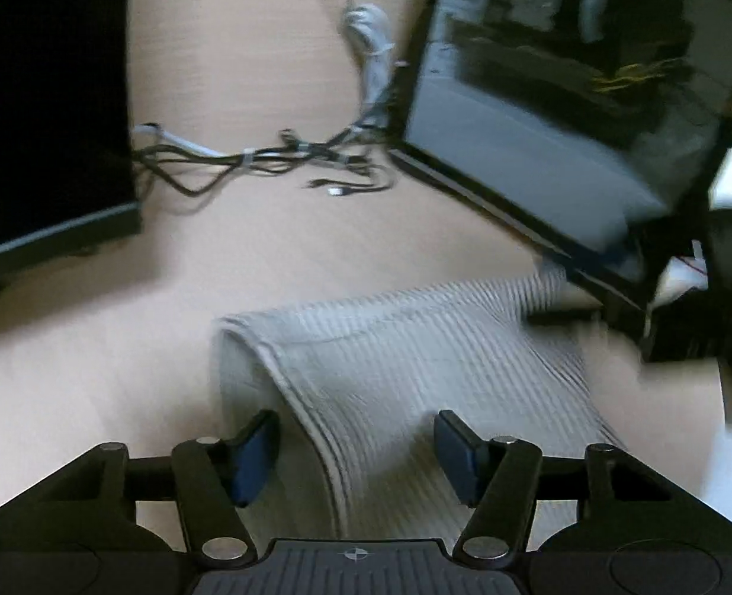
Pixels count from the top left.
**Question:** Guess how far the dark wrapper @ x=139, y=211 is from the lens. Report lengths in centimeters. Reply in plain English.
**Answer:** I don't see the dark wrapper anywhere in the frame.

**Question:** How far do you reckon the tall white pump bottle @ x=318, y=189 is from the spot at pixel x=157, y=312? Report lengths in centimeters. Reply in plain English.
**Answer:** I'd need a view that shows the tall white pump bottle, and this one doesn't.

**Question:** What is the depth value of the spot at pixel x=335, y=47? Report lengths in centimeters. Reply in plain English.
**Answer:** It's 45.7cm away.

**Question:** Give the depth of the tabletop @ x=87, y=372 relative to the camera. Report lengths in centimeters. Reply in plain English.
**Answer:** The depth is 22.8cm.

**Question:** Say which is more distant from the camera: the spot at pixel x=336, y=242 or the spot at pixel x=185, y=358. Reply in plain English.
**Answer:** The spot at pixel x=336, y=242 is further away.

